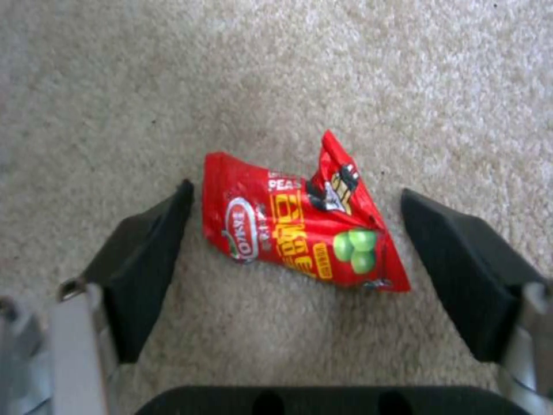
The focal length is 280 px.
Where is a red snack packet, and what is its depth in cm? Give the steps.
Position in the image: (300, 236)
Edges: (210, 241), (377, 209)
Size in the image = √((377 - 210)² + (241 - 209)²) = 170 px
Real size ≈ 6.4 cm
Depth = focal length × real size / size in the image = 280 × 6.4 / 170 = 10.5 cm
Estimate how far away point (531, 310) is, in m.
0.068
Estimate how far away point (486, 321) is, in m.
0.078
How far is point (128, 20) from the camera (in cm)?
14.6
